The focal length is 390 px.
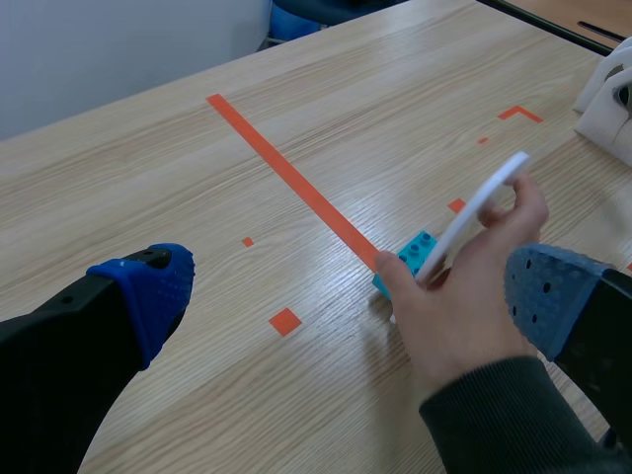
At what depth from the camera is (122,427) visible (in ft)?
0.89

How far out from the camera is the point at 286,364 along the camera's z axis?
0.30 meters

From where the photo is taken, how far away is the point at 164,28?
107.5 cm

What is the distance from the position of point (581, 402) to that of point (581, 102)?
0.37 metres

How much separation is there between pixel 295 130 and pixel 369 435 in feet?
1.08

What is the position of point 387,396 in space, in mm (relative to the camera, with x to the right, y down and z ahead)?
(50, 113, 286)

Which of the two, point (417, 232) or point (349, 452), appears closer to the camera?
point (349, 452)

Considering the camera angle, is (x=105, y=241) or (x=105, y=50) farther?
(x=105, y=50)

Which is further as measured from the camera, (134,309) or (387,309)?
(387,309)

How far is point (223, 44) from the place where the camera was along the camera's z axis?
53.37 inches

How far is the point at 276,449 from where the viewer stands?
0.27 meters

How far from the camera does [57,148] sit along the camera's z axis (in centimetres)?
43.2

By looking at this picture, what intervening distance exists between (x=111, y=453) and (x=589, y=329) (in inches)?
11.68

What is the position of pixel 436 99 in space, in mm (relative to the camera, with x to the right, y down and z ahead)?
(150, -185, 493)

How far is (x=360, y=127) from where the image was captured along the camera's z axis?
459 mm

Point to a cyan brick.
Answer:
[410,260]

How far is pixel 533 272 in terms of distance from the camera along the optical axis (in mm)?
98

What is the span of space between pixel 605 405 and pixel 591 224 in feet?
1.22
